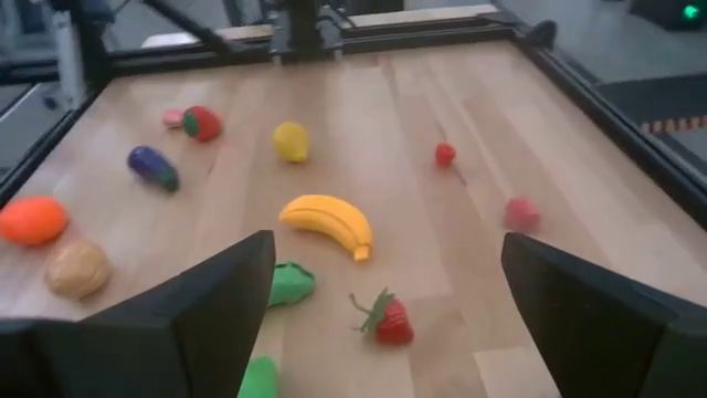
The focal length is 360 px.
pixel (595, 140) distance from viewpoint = 16.9 inches
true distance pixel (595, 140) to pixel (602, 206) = 4.6 inches
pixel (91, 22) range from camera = 22.8 inches
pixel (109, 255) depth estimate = 13.6 inches
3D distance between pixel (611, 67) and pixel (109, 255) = 111.4 inches
